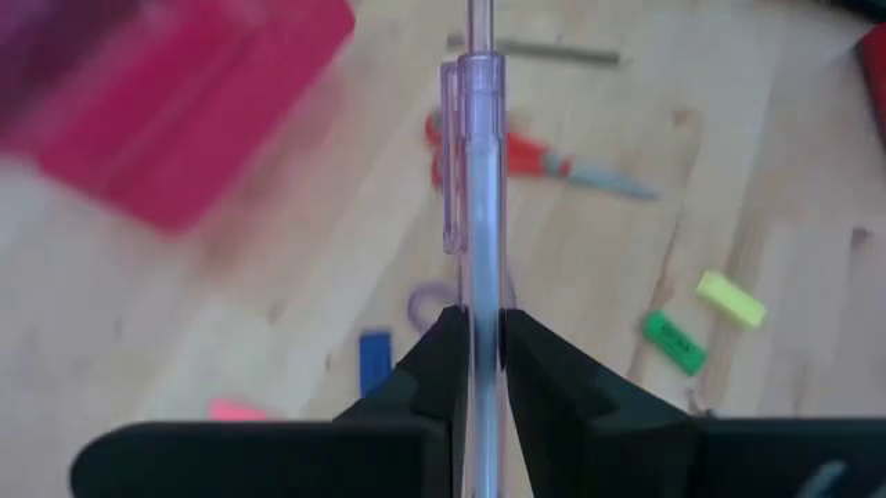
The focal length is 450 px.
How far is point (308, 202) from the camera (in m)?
0.34
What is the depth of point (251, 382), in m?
0.29
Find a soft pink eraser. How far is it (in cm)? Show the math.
Pixel: (229, 410)
Endpoints: (209, 410), (260, 410)
Apparent size = 260 − 209 = 51 px
Real size ≈ 3.2 cm
Depth = focal length × real size ÷ apparent size = 450 × 3.2 ÷ 51 = 28.2 cm
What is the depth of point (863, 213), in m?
0.38
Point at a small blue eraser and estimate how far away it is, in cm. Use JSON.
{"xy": [377, 338], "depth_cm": 30.1}
